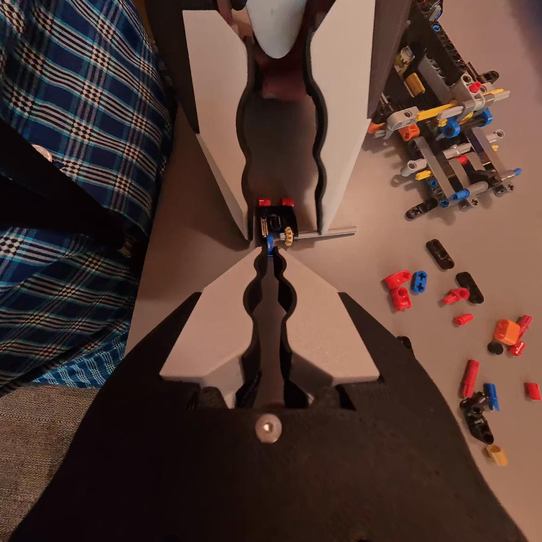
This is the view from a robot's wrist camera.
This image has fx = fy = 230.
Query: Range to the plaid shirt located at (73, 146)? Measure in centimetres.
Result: It's roughly 10.7 centimetres from the lens.
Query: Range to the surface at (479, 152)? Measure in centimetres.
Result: It's roughly 16.7 centimetres from the lens.
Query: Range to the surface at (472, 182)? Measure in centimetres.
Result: It's roughly 16.0 centimetres from the lens.
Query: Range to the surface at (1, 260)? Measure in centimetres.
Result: It's roughly 9.2 centimetres from the lens.
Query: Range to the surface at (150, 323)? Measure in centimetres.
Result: It's roughly 14.7 centimetres from the lens.
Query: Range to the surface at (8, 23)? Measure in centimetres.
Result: It's roughly 8.6 centimetres from the lens.
